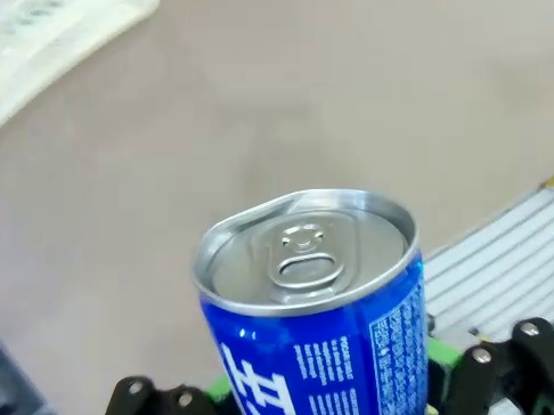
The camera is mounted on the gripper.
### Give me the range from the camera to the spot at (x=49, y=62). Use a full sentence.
The spot at (x=49, y=62) appears at a camera distance of 14.0 in.

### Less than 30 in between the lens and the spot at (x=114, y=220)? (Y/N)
Y

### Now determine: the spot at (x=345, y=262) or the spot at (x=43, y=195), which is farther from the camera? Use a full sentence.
Of the spot at (x=345, y=262) and the spot at (x=43, y=195), the one with the larger depth is the spot at (x=43, y=195).

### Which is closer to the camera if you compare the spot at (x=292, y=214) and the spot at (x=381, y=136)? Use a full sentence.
In this photo, of the spot at (x=292, y=214) and the spot at (x=381, y=136), the one closer to the camera is the spot at (x=292, y=214).

